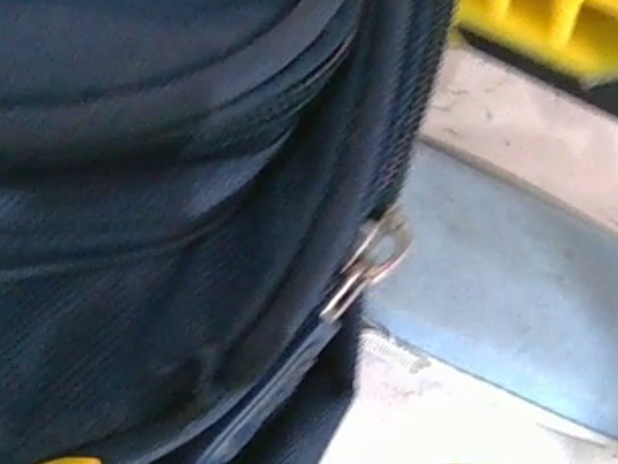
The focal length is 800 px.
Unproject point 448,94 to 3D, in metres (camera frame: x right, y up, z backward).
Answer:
(0.061, 0.060, -0.353)

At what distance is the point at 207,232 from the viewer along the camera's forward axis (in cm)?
15.4

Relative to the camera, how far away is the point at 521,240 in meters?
0.292

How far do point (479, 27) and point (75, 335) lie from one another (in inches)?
3.61

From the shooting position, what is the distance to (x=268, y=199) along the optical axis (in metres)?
0.153

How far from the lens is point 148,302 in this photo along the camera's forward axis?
15.1 centimetres

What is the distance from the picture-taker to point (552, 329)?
11.18 inches

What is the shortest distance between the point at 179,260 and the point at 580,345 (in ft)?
0.604

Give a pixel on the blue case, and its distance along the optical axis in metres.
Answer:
[539,313], 0.284 metres

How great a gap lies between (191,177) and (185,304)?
0.025 meters

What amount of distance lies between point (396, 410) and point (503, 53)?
174 mm

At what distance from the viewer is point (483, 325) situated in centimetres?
27.2

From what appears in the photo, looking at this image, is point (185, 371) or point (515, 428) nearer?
point (185, 371)

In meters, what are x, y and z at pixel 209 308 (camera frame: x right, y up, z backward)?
(-0.019, -0.015, -0.152)

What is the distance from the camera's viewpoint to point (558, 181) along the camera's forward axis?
36.5 cm

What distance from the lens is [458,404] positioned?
30.0 centimetres
